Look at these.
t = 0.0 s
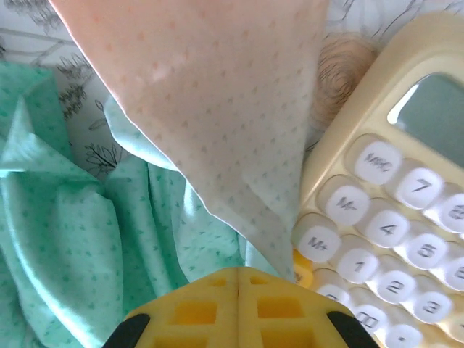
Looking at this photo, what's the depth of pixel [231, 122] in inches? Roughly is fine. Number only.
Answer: 4
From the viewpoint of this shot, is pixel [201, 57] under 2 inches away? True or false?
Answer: False
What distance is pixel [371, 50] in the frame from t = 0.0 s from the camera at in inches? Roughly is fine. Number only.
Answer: 4
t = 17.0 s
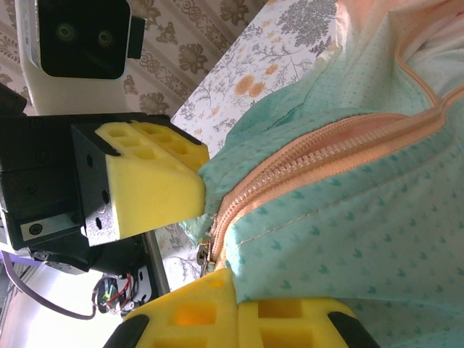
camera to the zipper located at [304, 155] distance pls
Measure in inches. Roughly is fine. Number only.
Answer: 3
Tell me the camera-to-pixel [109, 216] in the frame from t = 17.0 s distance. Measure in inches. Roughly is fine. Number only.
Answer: 5
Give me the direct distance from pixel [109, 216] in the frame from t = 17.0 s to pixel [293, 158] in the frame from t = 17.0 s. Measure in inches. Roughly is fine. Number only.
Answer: 3
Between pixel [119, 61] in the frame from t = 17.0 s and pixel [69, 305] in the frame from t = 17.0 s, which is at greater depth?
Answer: pixel [69, 305] in the frame from t = 17.0 s
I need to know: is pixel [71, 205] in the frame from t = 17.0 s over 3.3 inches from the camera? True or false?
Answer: True
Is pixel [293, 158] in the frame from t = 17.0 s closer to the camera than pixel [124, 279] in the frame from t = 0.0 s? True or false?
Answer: True
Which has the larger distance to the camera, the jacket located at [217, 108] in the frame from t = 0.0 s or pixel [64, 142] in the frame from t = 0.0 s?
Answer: pixel [64, 142] in the frame from t = 0.0 s
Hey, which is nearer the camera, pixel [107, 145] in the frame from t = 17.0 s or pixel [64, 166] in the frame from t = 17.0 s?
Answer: pixel [107, 145] in the frame from t = 17.0 s
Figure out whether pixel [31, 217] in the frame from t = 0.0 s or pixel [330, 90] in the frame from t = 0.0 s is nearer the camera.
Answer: pixel [31, 217] in the frame from t = 0.0 s
